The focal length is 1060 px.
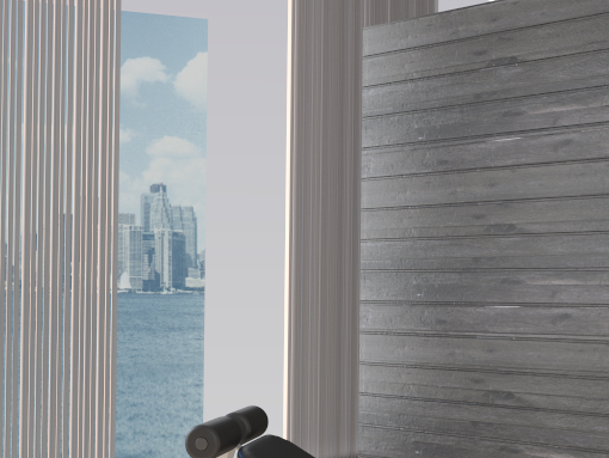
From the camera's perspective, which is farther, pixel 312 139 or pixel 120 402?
pixel 120 402

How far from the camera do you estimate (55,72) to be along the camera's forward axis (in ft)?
12.8

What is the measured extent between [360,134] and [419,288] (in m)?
1.21

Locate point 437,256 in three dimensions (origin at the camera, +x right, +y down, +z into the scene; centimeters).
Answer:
(52, 11, 410)

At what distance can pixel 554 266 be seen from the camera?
3746 mm

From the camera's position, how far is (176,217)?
110ft

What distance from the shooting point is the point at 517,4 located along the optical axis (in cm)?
392

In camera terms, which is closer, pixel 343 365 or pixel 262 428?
pixel 262 428

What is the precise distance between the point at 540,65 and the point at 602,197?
0.55m

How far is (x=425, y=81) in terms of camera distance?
13.8 feet

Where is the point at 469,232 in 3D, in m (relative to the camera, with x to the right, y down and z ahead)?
(0.63, 0.01, 4.01)

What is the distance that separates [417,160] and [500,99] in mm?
431

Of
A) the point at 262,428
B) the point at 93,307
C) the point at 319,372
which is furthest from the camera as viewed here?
the point at 319,372

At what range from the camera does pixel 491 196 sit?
13.0 feet

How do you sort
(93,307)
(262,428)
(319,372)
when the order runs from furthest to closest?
1. (319,372)
2. (93,307)
3. (262,428)

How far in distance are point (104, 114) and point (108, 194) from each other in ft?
0.98

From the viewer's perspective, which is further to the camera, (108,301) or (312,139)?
(312,139)

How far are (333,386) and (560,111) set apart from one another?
70.8 inches

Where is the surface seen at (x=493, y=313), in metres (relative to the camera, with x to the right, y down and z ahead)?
(0.71, 0.32, 3.91)

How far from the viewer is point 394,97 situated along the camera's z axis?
14.1 ft

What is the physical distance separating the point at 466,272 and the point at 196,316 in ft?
98.6

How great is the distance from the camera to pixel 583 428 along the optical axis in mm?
3628

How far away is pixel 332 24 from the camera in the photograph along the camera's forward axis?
499 centimetres
